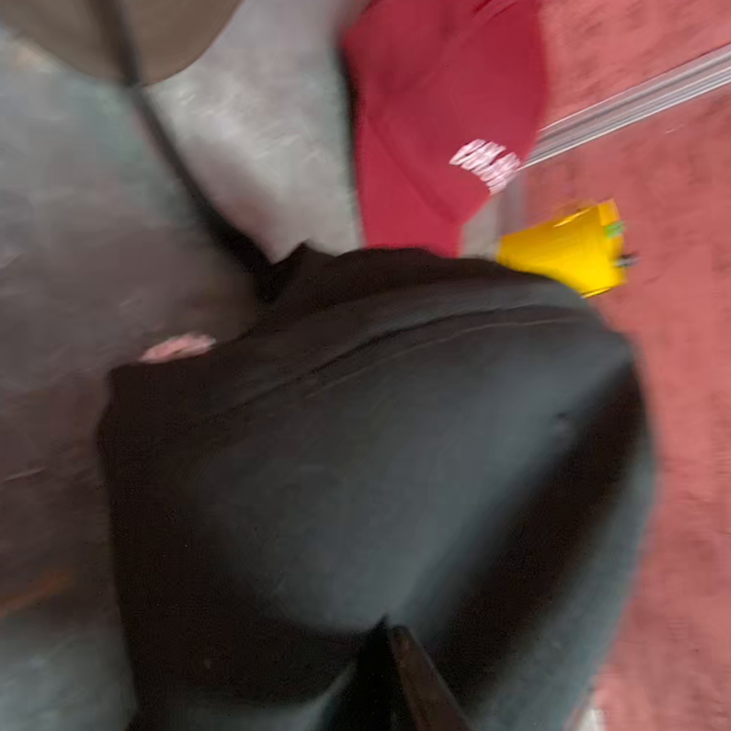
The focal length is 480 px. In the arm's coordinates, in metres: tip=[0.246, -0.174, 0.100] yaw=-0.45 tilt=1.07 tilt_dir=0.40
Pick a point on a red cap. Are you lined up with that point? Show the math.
Red cap: at (445, 38)
Spot straight below the gripper: (296, 652)
Gap right in the picture ≈ 0.164 m
Gap up in the picture ≈ 0.293 m
Picture right, in the arm's axes = (cos(yaw), sin(yaw)) = (cos(-0.45), sin(-0.45)) = (0.900, -0.435)
Picture up, in the arm's axes = (-sin(yaw), cos(yaw)) = (0.435, 0.900)
Move = gap right × picture right + gap up × picture up = 0.164 × (0.900, -0.435) + 0.293 × (0.435, 0.900) = (0.275, 0.192) m
Target = tip + move = (0.246, -0.174) + (0.275, 0.192) = (0.521, 0.018) m
Distance to move = √(0.275² + 0.192²) = 0.335 m
Lined up (within 0.02 m)? 0.335 ≥ 0.02, so no
